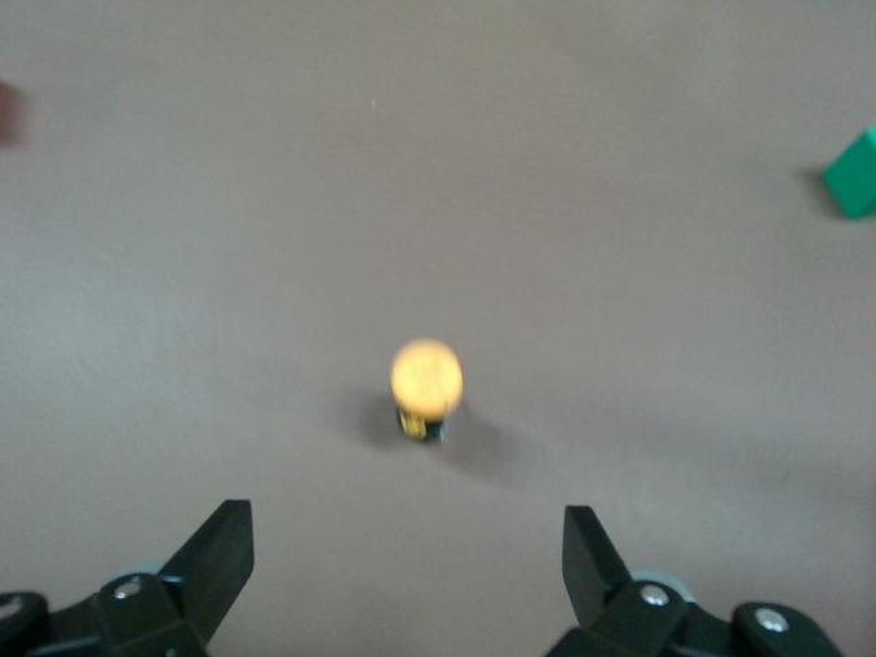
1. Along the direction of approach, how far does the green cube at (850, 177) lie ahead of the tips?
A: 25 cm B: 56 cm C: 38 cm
A: 25 cm
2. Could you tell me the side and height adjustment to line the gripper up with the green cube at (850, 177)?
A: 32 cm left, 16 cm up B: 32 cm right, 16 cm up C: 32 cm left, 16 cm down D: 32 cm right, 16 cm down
B: 32 cm right, 16 cm up
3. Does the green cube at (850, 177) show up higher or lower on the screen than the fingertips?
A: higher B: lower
A: higher
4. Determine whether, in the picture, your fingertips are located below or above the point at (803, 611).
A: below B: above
B: above
